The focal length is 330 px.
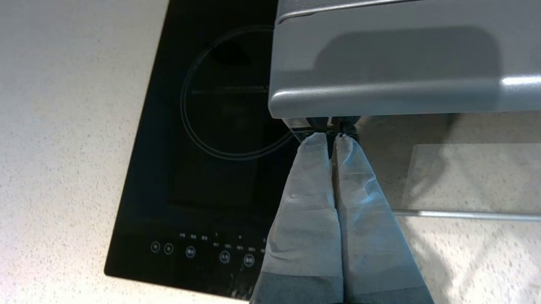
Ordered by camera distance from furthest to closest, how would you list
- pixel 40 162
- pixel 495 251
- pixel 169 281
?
pixel 40 162
pixel 169 281
pixel 495 251

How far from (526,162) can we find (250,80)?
327 millimetres

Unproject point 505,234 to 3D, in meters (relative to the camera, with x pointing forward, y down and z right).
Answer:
(0.293, 0.078, 0.221)

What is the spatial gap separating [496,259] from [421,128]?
14.6cm

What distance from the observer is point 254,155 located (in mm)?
410

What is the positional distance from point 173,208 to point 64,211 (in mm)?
191

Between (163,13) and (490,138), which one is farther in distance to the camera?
(163,13)

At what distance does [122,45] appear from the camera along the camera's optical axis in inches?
22.48

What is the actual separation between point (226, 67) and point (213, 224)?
213 mm

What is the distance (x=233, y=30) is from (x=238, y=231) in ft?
0.929

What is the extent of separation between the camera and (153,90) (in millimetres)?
508

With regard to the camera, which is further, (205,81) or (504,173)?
(205,81)

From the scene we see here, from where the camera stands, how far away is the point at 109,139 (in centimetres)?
51.4

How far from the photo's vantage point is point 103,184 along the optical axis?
0.491 metres

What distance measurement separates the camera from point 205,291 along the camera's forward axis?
1.254 feet

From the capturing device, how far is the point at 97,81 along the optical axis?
56.5 cm

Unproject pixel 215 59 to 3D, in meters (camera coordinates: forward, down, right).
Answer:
(0.482, -0.130, -0.077)

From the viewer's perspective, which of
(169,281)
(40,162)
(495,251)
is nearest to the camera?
(495,251)

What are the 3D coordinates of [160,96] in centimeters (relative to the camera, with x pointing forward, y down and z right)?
(49.9, -8.0, -15.8)

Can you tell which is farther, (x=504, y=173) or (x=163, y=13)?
(x=163, y=13)

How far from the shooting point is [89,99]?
1.832 ft

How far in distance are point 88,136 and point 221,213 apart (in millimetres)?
273

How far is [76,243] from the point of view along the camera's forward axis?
0.476 m
